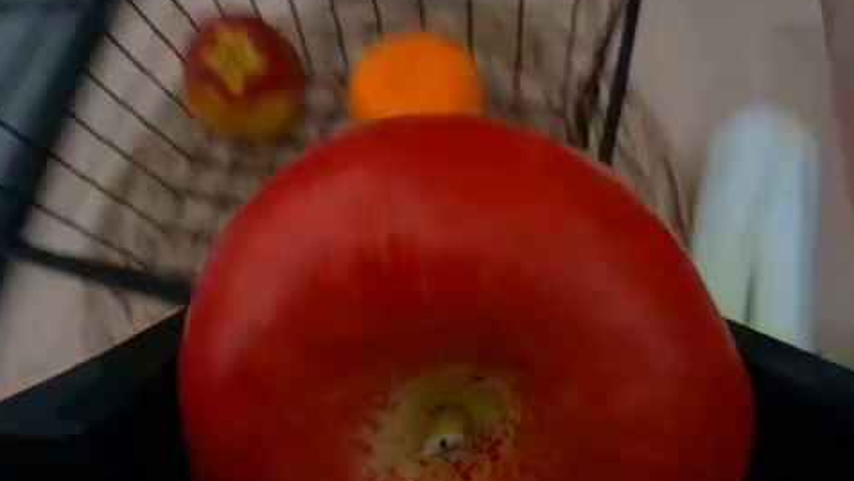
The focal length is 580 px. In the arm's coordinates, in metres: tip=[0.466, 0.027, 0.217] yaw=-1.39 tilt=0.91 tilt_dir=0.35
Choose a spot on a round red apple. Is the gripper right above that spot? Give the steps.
Round red apple: pixel (463, 329)
Going straight down, the gripper lands at: (449, 319)
Error right in the picture ~ 0.007 m
Error up in the picture ~ -0.018 m
Picture right, in the arm's axes = (cos(yaw), sin(yaw)) = (cos(-1.39), sin(-1.39)) = (0.180, -0.984)
Picture up, in the arm's axes = (-sin(yaw), cos(yaw)) = (0.984, 0.180)
Move = error right * picture right + error up * picture up = 0.007 * (0.180, -0.984) + (-0.018) * (0.984, 0.180) = (-0.016, -0.010) m
New position = tip + move = (0.466, 0.027) + (-0.016, -0.010) = (0.450, 0.017) m
Distance to move = sqrt((-0.016)**2 + (-0.010)**2) = 0.019 m
Lined up (within 0.02 m)? 0.019 < 0.02, so yes
